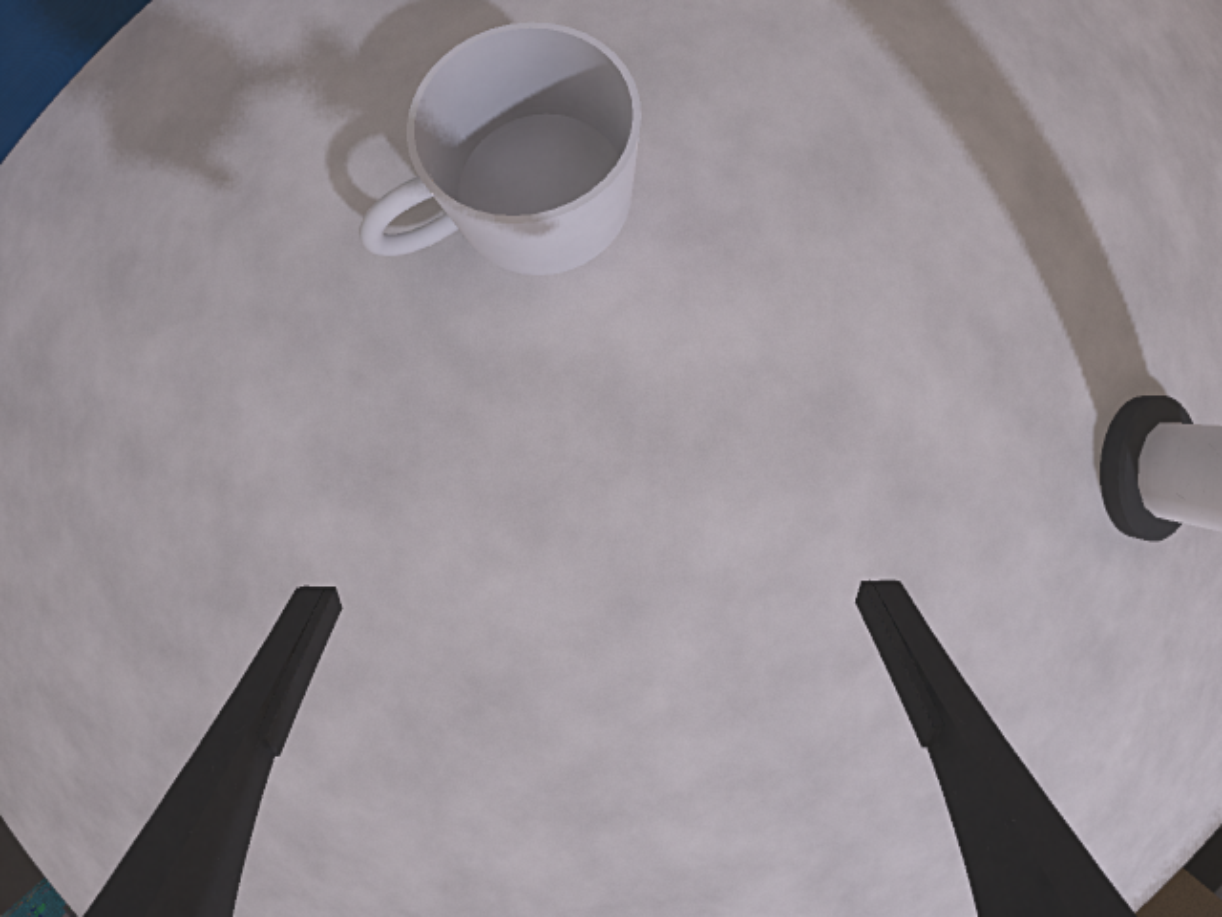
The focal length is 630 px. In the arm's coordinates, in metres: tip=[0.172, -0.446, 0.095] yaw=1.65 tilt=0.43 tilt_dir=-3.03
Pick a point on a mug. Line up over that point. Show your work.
Mug: pixel (520, 149)
Where the gripper would land: (602, 494)
Gap right in the picture ≈ -0.039 m
Gap up in the picture ≈ 0.168 m
Picture right, in the arm's axes = (cos(yaw), sin(yaw)) = (cos(1.65), sin(1.65)) = (-0.079, 0.997)
Picture up, in the arm's axes = (-sin(yaw), cos(yaw)) = (-0.997, -0.079)
Move = gap right × picture right + gap up × picture up = -0.039 × (-0.079, 0.997) + 0.168 × (-0.997, -0.079) = (-0.164, -0.052) m
Target = tip + move = (0.172, -0.446) + (-0.164, -0.052) = (0.008, -0.498) m
Length of the move = √((-0.164)² + (-0.052)²) = 0.172 m
Already lined up (within 0.02 m)? 0.172 ≥ 0.02, so no
